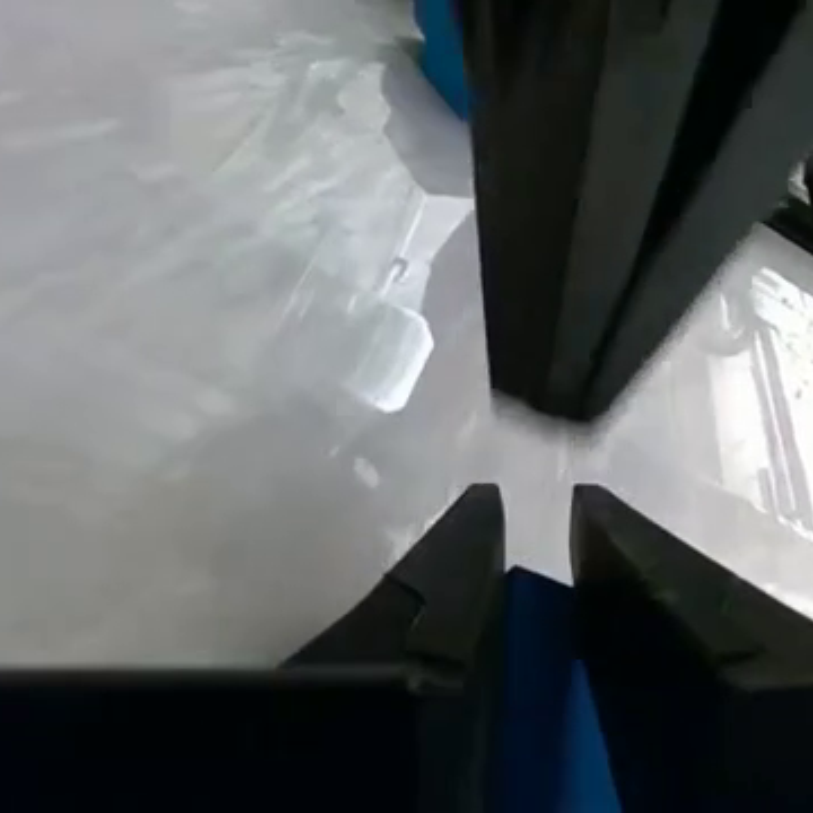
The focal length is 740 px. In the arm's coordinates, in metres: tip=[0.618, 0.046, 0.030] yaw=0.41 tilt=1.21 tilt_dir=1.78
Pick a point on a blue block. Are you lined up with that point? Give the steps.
Blue block: at (536, 656)
Spot straight below the gripper: (462, 602)
Gap right in the picture ≈ -0.003 m
Gap up in the picture ≈ -0.022 m
Picture right, in the arm's axes = (cos(yaw), sin(yaw)) = (cos(0.41), sin(0.41)) = (0.917, 0.399)
Picture up, in the arm's axes = (-sin(yaw), cos(yaw)) = (-0.399, 0.917)
Move = gap right × picture right + gap up × picture up = -0.003 × (0.917, 0.399) + (-0.022) × (-0.399, 0.917) = (0.006, -0.021) m
Target = tip + move = (0.618, 0.046) + (0.006, -0.021) = (0.624, 0.025) m
Distance to move = √(0.006² + (-0.021)²) = 0.022 m
Lined up (within 0.02 m)? 0.022 ≥ 0.02, so no
